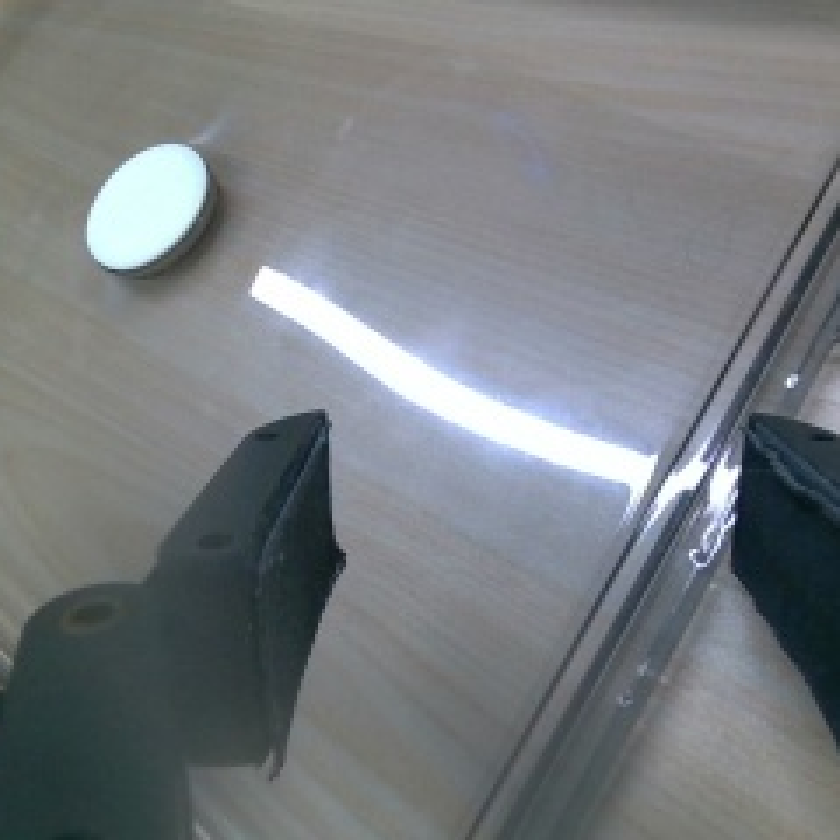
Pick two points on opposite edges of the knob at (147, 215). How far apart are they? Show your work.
Physical size ≈ 3.6 cm
Opposite edges: (99, 264), (206, 157)
Apparent size = √((206 - 99)² + (264 - 157)²) = 151 px
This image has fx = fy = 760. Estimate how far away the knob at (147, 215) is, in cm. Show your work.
Distance from the camera = focal length · physical size / apparent size = 760 · 3.6 / 151 = 18.1 cm
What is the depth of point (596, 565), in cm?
11.9
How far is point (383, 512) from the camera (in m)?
0.137
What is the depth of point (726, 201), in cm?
13.5
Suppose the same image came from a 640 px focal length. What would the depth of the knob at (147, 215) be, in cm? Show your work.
Distance from the camera = focal length · physical size / apparent size = 640 · 3.6 / 151 = 15.3 cm
